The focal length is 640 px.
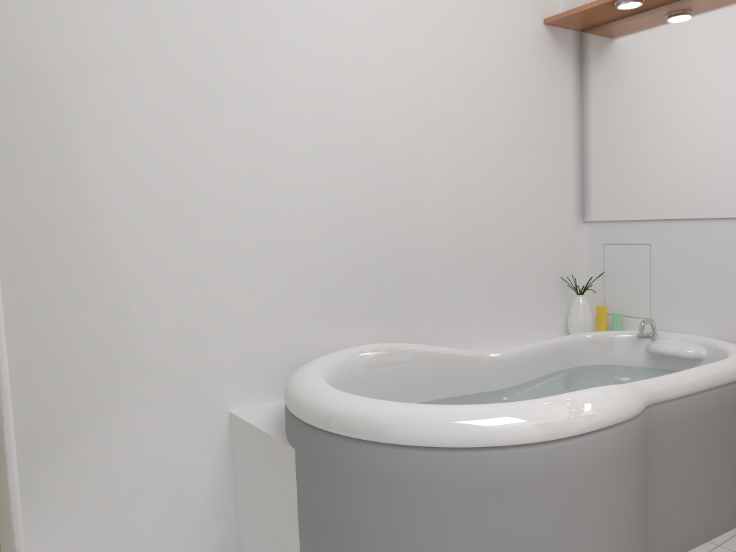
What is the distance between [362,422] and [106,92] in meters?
1.18

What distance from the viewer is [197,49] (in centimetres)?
196

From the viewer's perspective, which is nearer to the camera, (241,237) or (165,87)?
(165,87)

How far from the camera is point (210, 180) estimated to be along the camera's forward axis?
200cm

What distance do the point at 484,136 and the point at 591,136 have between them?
651 mm

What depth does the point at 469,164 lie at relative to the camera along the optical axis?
8.61 feet

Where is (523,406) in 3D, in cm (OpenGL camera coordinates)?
(36, -30, -146)

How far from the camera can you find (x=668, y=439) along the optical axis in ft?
6.36

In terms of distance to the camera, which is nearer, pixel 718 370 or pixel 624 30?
pixel 718 370

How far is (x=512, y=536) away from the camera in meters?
1.43

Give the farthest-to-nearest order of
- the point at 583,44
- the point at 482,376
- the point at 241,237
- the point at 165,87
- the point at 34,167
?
the point at 583,44 > the point at 482,376 > the point at 241,237 > the point at 165,87 > the point at 34,167

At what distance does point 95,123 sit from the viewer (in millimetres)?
1805

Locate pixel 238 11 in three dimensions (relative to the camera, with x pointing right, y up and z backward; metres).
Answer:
(-0.41, 0.84, -2.03)

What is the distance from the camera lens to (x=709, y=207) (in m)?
2.56

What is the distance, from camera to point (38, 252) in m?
1.74

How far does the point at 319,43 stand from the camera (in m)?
2.20

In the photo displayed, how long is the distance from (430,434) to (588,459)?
1.25 ft

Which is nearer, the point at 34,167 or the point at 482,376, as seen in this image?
the point at 34,167

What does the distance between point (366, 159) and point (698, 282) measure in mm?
1473

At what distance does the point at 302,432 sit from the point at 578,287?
1768mm

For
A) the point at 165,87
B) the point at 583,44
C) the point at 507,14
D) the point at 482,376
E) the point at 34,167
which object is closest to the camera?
the point at 34,167

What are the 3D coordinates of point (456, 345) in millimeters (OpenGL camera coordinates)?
(363, -286, -2630)

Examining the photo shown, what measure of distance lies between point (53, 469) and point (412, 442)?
1058mm
